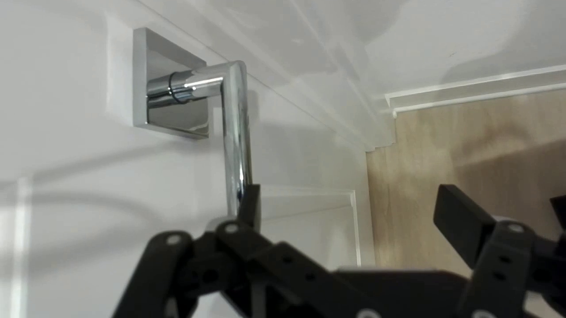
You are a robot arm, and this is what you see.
<question>Can you tell me whether the spot at (447, 115) or the spot at (119, 147) is closer to the camera?</question>
<answer>spot at (119, 147)</answer>
<question>How far apart, point to point, are the spot at (296, 230) and the spot at (424, 294), in millimetres? Number only.</question>
<answer>395</answer>
<question>Does the spot at (13, 235) appear closer to the camera than the spot at (351, 82) in this picture? Yes or no?</question>
<answer>yes</answer>
<question>How far does the spot at (232, 40) lie from the point of view of this shot, in millimetres? Number only.</question>
<answer>294</answer>
<question>How far away from the viewer does the spot at (296, 230) sit, in millimetres? Number only.</question>
<answer>474</answer>
<question>Estimate the distance that separates the spot at (232, 40) and the spot at (351, 82). (in millimetres) Number only.</question>
<answer>215</answer>
